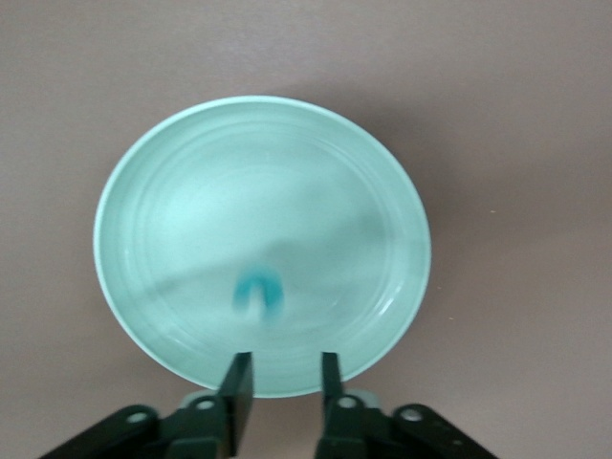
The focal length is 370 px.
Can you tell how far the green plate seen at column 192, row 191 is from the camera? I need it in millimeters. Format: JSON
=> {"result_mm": 220}
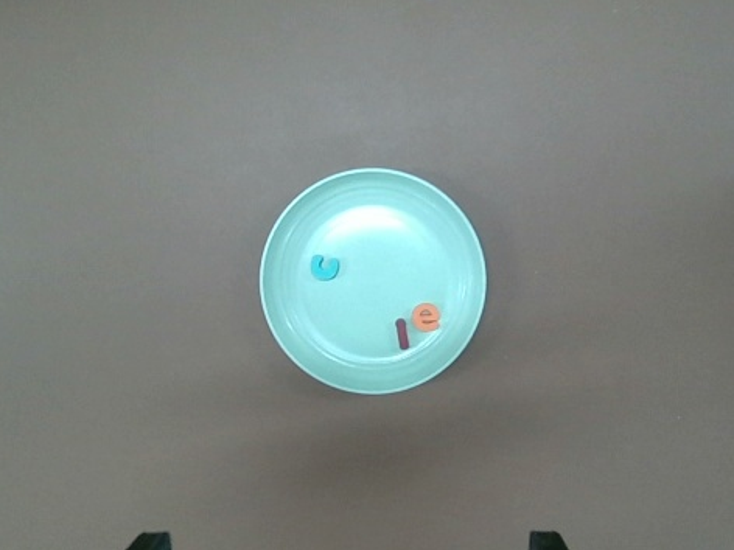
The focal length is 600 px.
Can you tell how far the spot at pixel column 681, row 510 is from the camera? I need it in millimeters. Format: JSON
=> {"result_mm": 559}
